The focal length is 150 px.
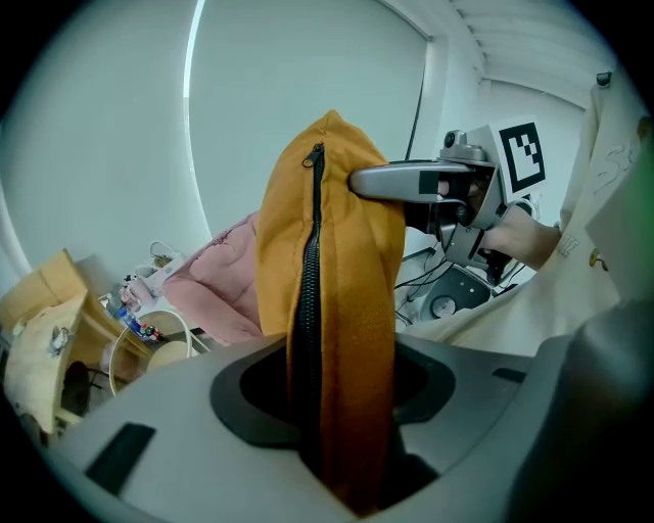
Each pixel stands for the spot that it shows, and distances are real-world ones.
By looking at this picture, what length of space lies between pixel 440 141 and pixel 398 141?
50.7 centimetres

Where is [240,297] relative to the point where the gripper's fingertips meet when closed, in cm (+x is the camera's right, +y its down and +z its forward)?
(-36.8, 10.2, 45.4)

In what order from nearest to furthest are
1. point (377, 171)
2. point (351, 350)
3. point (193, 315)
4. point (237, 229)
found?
1. point (351, 350)
2. point (377, 171)
3. point (193, 315)
4. point (237, 229)

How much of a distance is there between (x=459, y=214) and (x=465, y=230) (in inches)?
0.74

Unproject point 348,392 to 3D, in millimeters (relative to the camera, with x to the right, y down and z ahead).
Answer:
(12, 85, 80)

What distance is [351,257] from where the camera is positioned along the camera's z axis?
101 millimetres

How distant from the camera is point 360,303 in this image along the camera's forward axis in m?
0.09

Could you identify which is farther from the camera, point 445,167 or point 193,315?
point 193,315

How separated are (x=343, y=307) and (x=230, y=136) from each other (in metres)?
0.96

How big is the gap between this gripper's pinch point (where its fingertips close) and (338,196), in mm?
104

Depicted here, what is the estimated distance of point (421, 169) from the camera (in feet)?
0.33

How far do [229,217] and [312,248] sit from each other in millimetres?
957

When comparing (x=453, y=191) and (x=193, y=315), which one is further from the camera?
(x=193, y=315)

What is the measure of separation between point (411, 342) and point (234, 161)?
3.232 feet

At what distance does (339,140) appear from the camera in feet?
0.42

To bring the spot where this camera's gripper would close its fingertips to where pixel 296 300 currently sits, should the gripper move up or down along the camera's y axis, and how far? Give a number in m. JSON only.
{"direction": "up", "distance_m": 0.026}

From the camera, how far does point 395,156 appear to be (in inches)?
46.78

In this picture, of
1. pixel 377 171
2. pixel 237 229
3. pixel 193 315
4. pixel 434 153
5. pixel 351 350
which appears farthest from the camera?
pixel 434 153

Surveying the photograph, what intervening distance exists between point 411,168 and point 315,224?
0.09m

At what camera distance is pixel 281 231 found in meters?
0.12

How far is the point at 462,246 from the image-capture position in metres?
0.14

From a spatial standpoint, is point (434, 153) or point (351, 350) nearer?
point (351, 350)

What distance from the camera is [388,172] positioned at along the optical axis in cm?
10.6

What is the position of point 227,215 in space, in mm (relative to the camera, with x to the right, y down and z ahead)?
(-609, -265, 802)

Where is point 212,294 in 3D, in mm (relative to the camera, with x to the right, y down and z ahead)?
(-392, 118, 436)

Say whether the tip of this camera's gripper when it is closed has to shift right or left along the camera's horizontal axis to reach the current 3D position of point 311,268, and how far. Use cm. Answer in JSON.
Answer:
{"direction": "left", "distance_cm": 2.0}

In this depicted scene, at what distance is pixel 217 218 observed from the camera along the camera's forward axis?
77.8 centimetres
